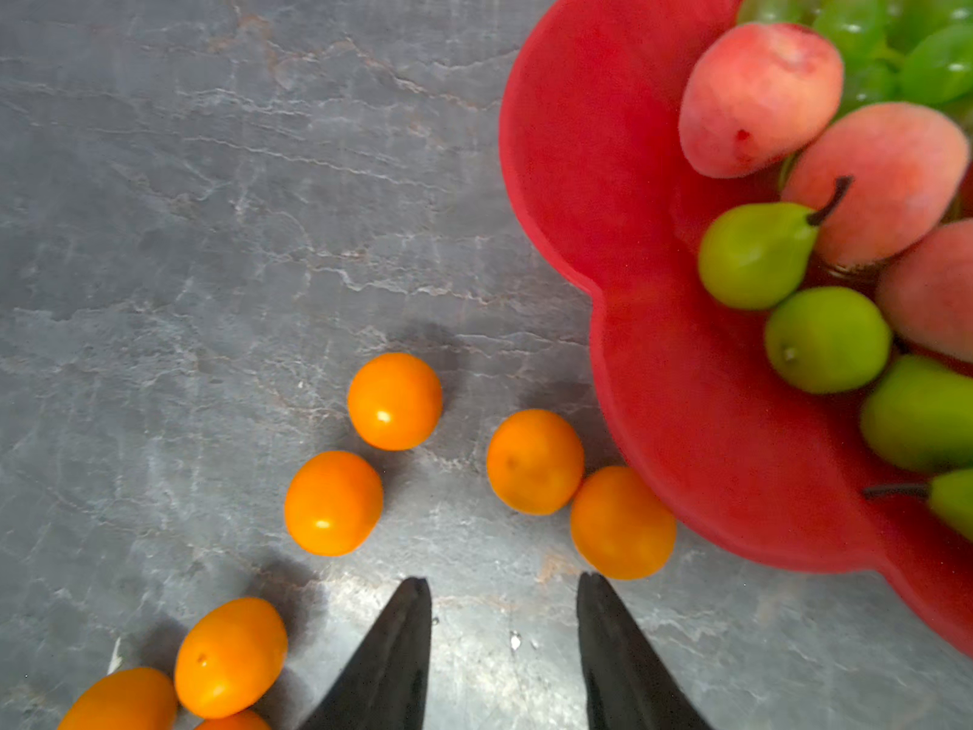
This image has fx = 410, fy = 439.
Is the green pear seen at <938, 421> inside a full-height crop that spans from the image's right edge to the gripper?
yes
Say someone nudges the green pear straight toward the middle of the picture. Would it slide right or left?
left
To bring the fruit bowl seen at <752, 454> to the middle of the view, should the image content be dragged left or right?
left
